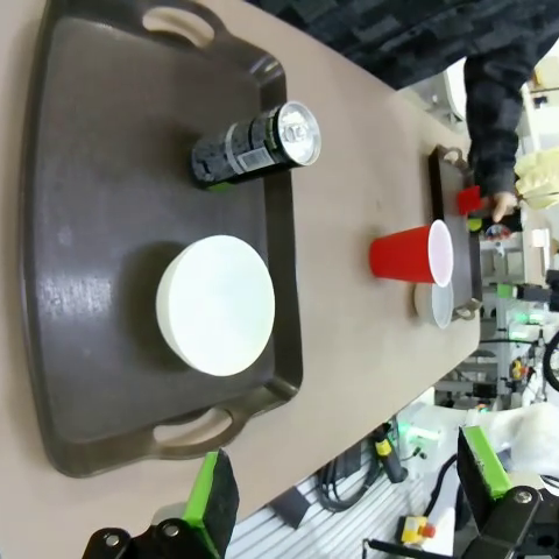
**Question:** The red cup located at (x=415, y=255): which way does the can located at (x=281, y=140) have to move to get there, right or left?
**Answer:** Right

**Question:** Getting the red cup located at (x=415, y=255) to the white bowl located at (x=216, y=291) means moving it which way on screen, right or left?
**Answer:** Left

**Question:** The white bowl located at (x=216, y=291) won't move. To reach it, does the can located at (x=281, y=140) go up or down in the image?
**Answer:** Down

